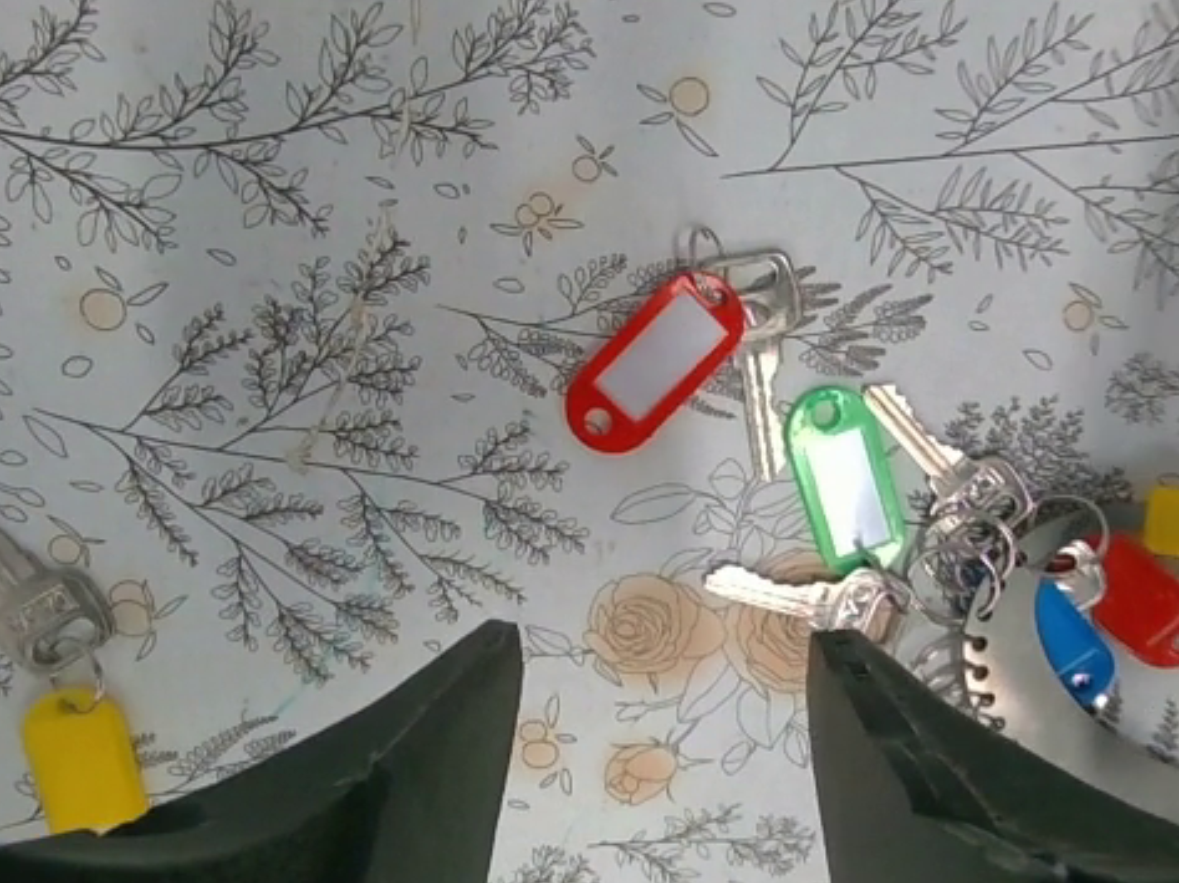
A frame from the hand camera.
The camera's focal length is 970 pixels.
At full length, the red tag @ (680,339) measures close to 5 centimeters.
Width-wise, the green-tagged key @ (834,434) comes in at 2 centimeters.
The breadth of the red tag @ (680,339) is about 2 centimeters.
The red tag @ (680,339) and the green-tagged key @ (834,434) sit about 4 centimeters from each other.
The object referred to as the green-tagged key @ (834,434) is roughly 4 centimeters long.
